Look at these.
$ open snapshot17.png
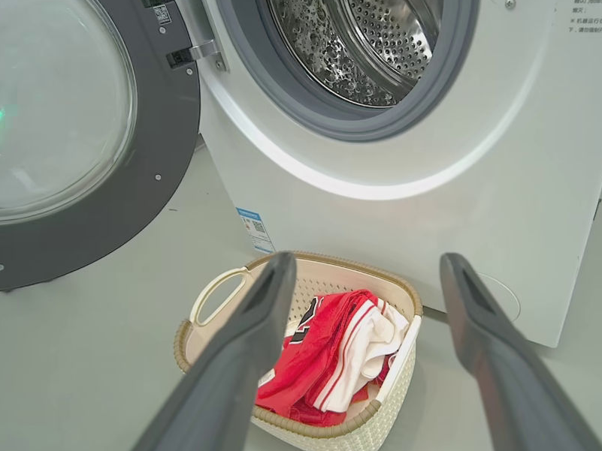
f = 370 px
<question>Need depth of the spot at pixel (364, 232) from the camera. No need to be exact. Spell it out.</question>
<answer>Five hundred fifty-seven millimetres</answer>
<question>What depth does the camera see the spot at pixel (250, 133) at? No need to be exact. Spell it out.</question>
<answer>Five hundred seventy-eight millimetres</answer>
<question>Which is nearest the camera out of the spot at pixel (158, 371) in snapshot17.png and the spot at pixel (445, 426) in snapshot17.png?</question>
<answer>The spot at pixel (445, 426) in snapshot17.png</answer>
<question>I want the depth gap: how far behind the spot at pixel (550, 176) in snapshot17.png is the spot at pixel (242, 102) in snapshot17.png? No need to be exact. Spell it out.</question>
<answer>Two hundred twenty-four millimetres</answer>
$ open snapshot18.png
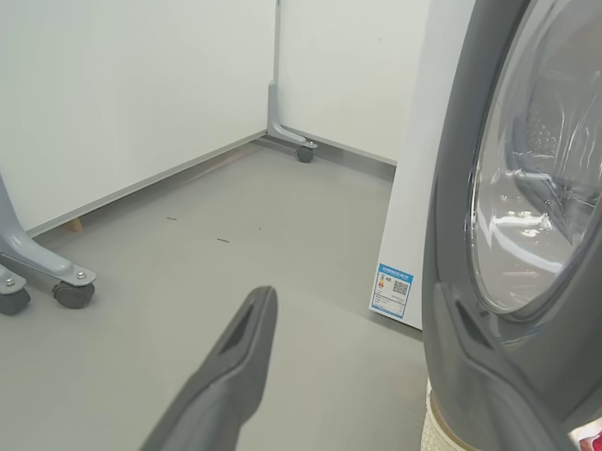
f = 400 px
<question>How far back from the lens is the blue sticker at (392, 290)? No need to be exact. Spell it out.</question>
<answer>Six hundred eighty-five millimetres</answer>
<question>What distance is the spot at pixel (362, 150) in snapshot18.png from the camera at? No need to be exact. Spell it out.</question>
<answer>One thousand two hundred six millimetres</answer>
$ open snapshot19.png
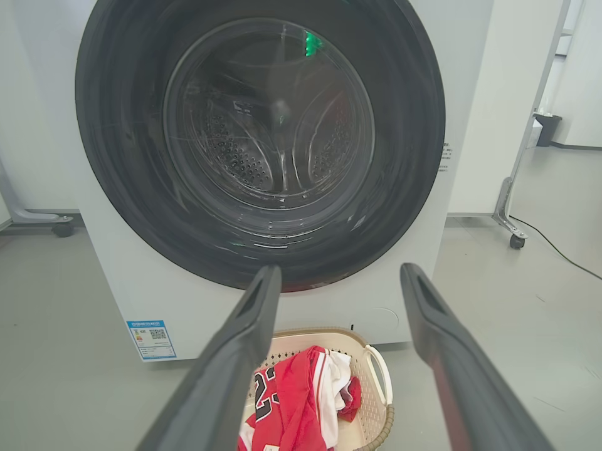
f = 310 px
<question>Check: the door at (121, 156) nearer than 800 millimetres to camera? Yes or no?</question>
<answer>Yes</answer>
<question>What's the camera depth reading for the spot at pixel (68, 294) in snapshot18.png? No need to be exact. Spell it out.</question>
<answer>Six hundred fifteen millimetres</answer>
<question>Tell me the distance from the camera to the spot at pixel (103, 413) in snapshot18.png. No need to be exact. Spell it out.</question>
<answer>Five hundred four millimetres</answer>
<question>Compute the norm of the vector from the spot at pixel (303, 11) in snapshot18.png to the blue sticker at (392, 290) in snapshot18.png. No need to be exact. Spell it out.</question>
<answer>Eight hundred twenty-seven millimetres</answer>
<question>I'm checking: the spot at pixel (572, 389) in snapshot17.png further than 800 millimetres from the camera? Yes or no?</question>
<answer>No</answer>
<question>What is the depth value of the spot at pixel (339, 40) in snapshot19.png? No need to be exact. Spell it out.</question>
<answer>Three hundred fifty-four millimetres</answer>
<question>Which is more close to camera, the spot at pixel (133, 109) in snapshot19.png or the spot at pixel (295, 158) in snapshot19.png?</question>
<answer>The spot at pixel (133, 109) in snapshot19.png</answer>
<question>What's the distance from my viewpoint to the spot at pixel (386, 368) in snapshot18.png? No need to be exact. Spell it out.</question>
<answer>Six hundred thirty-nine millimetres</answer>
